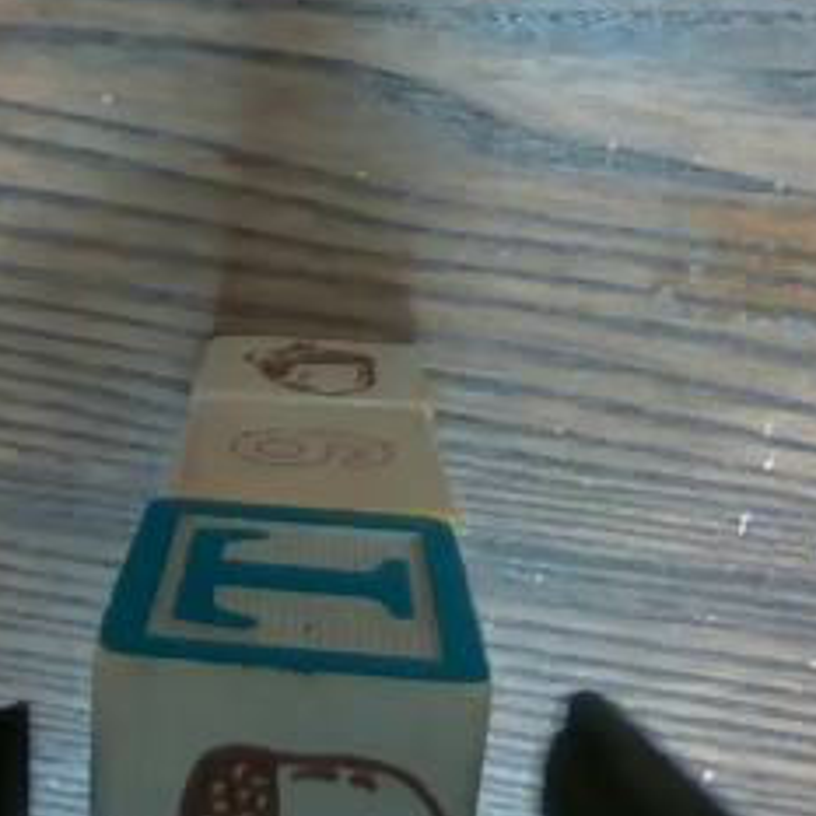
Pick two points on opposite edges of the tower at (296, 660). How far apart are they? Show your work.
Real size ≈ 3.0 cm
Opposite edges: (96, 654), (488, 667)
Size in pixels = √((488 − 96)² + (667 − 654)²) = 392 px
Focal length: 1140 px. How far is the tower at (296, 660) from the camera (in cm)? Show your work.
Depth = focal length × real size ÷ size in pixels = 1140 × 3.0 ÷ 392 = 8.7 cm
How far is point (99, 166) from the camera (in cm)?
16.6
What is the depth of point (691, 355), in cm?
16.7
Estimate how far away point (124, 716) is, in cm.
8.7
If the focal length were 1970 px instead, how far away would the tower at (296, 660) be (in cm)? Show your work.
Depth = focal length × real size ÷ size in pixels = 1970 × 3.0 ÷ 392 = 15.1 cm
